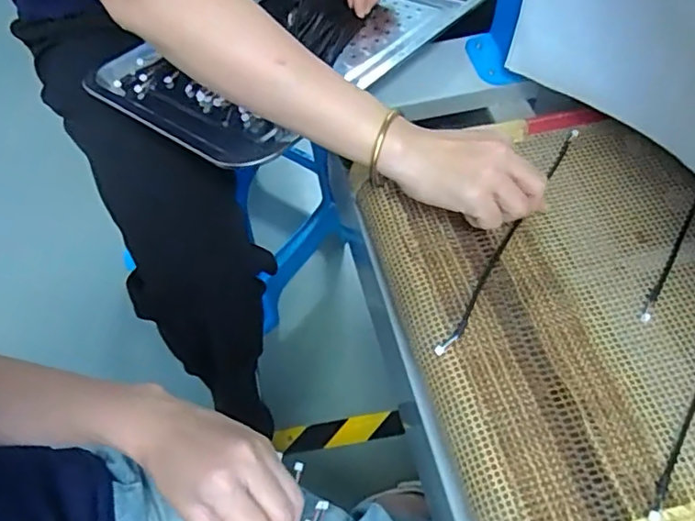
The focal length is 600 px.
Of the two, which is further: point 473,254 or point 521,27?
point 521,27

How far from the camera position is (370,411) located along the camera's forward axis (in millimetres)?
1044

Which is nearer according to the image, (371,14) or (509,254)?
(509,254)

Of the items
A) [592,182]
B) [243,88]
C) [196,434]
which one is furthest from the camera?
[592,182]

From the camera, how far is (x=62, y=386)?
38.9 centimetres

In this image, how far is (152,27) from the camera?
18.14 inches

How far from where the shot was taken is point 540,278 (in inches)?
19.59

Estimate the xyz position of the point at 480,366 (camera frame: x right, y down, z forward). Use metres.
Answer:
(0.101, 0.080, 0.453)

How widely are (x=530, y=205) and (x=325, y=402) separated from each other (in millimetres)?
673

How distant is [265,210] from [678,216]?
0.92 metres

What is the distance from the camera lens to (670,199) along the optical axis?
53.9 cm

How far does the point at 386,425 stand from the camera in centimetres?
102.5

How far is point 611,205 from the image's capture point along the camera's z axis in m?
0.54

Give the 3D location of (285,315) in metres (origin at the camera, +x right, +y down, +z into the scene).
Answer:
(-0.119, 0.106, 1.137)

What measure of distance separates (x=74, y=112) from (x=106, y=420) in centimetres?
43.5

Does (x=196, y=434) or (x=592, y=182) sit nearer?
(x=196, y=434)

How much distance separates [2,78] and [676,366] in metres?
2.48

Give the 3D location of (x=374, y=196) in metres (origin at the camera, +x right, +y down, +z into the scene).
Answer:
(0.025, -0.059, 0.552)

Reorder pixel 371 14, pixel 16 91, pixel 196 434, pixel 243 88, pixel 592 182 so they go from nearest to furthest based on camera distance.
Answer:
pixel 196 434
pixel 243 88
pixel 592 182
pixel 371 14
pixel 16 91

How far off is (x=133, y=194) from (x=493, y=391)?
0.43 meters

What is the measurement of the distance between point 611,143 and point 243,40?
0.36m

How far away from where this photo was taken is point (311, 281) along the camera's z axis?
1150 mm

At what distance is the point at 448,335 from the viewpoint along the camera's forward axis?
0.47 meters
